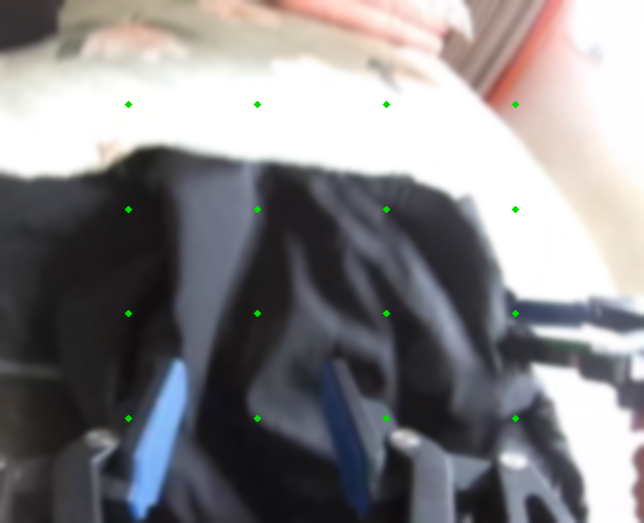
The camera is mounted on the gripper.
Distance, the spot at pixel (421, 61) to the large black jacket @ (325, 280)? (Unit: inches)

39.5 inches.

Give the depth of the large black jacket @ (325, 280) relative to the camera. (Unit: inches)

8.4 inches.

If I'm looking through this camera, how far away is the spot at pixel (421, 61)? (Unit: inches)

37.9 inches.

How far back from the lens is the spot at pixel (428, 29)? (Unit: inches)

38.3 inches.

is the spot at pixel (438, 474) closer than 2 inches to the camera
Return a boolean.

False

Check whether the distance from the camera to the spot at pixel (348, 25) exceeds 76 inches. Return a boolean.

False

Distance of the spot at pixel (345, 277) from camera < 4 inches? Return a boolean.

False

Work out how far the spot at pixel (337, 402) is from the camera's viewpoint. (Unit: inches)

3.9 inches.

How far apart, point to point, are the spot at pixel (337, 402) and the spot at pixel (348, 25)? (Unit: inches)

41.2 inches.

